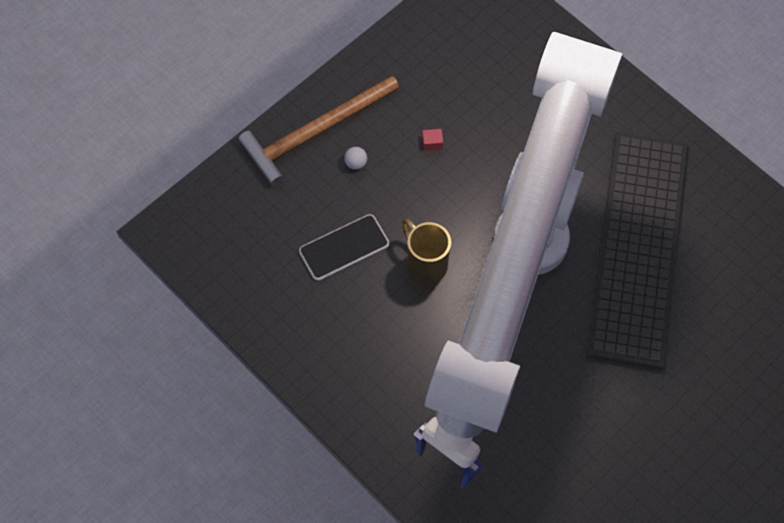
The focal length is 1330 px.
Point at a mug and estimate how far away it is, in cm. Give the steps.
Location: (427, 251)
Edges: (426, 223), (426, 283)
Span in the image = 283 - 223 = 60 px
True span ≈ 10.3 cm
Depth = focal length · true span / span in the image = 1330 · 10.3 / 60 = 228.3 cm
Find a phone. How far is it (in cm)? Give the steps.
Location: (344, 247)
Edges: (306, 265), (380, 229)
Span in the image = √((380 - 306)² + (265 - 229)²) = 82 px
True span ≈ 14.5 cm
Depth = focal length · true span / span in the image = 1330 · 14.5 / 82 = 235.2 cm
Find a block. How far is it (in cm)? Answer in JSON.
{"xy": [432, 140], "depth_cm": 237.2}
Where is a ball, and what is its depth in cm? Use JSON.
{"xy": [355, 158], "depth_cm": 234.2}
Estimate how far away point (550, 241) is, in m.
2.253
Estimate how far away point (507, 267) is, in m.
1.868
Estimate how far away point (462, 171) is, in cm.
237.4
